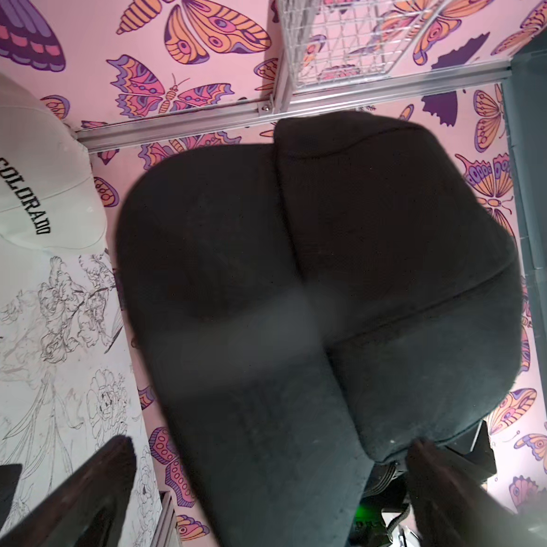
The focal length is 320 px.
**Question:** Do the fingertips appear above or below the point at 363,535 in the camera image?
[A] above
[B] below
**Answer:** [A]

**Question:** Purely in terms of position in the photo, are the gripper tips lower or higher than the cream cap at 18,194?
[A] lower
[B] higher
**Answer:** [A]

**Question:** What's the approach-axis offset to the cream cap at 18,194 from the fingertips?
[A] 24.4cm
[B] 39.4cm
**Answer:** [A]

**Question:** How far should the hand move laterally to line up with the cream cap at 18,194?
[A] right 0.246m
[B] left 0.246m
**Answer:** [B]

